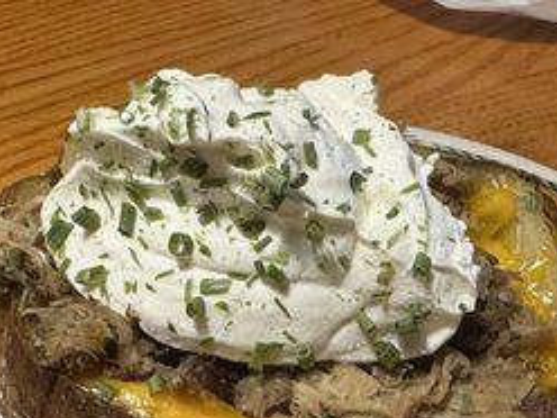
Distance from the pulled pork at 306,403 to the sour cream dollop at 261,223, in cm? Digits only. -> 3.7
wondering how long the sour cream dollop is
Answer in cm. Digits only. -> 8.4
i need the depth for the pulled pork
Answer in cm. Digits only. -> 30.4
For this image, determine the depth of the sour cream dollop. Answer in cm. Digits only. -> 30.4
